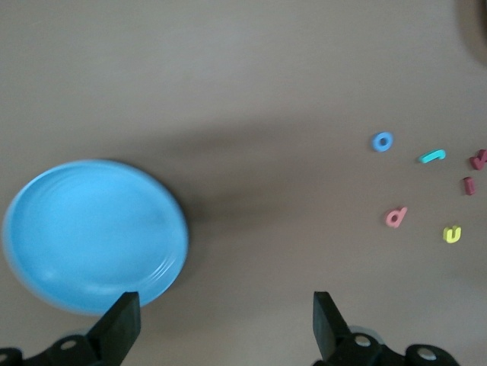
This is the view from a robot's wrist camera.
Give the horizontal offset in the image from the fingertips to the blue plate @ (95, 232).
=> 173 mm left.
what's the forward distance to the blue plate from the fingertips along the gripper's axis
=> About 191 mm.
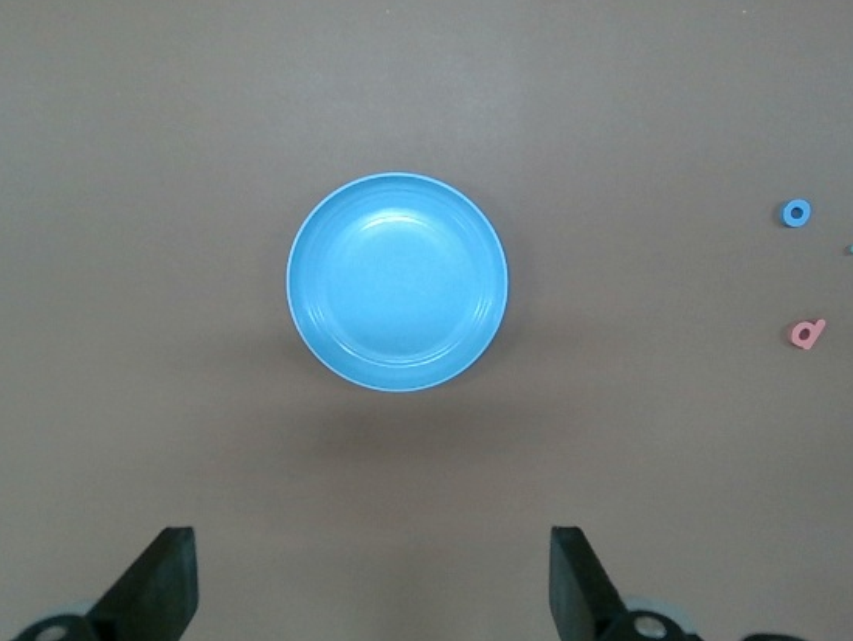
what's the forward distance to the blue plate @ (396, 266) from the fingertips along the gripper's axis
=> About 393 mm.
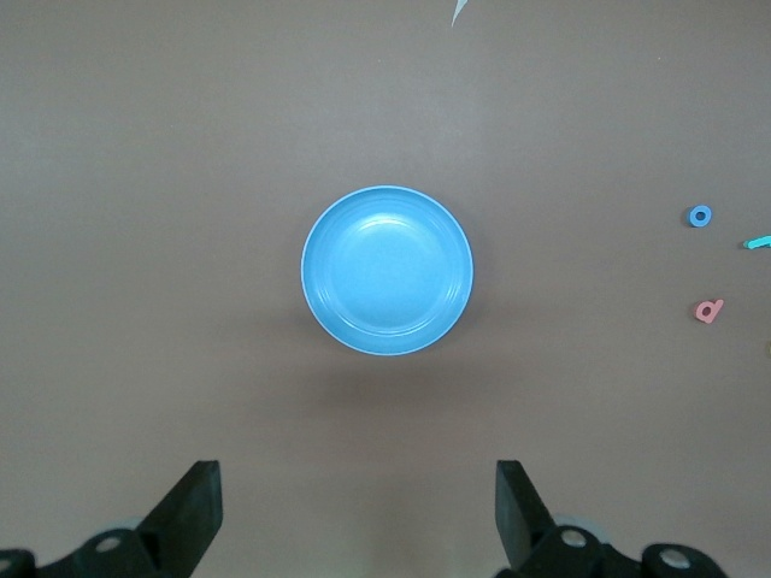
what's the forward distance to the blue plate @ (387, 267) from the fingertips along the gripper's axis
=> About 394 mm.
